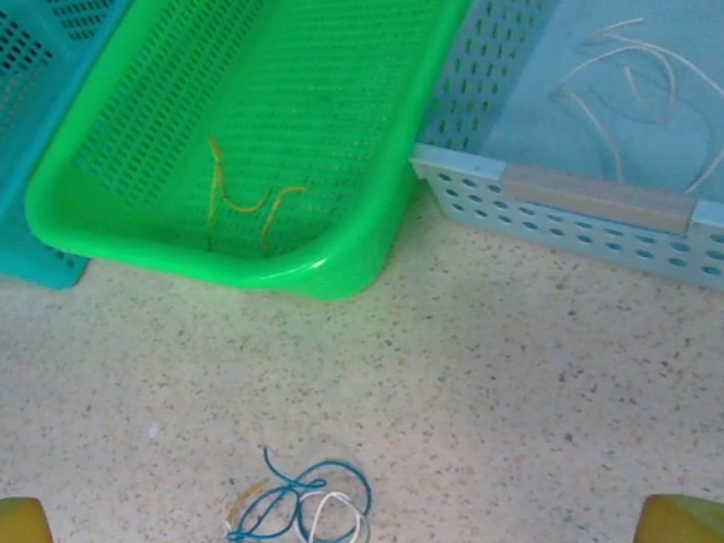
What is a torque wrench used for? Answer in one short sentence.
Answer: It tightens a bolt or nut to a set amount of turning force.
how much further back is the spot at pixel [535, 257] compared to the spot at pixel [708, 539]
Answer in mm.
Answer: 266
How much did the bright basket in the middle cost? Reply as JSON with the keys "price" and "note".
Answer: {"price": null, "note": "The photo doesn't show what the basket cost, so I can't tell."}
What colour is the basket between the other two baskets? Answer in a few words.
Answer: Bright green
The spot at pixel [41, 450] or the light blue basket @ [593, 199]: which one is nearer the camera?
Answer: light blue basket @ [593, 199]
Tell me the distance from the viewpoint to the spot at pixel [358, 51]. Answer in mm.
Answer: 478
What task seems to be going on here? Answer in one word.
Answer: Sorting
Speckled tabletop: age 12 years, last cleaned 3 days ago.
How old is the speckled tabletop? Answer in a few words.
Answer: 12 years
